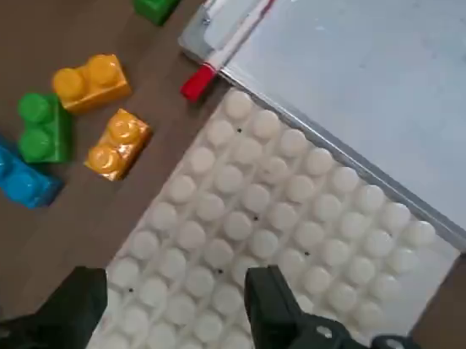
The green block at (x=46, y=137) — how long is it? About 2.3 inches, I think.
need width of the green block at (x=46, y=137) That'd be about 1.6 inches.
Depth estimate for the green block at (x=46, y=137), please. Somewhere near 11.1 inches.
Report the depth value at the white baseplate at (x=253, y=196). Approximately 12.1 inches.
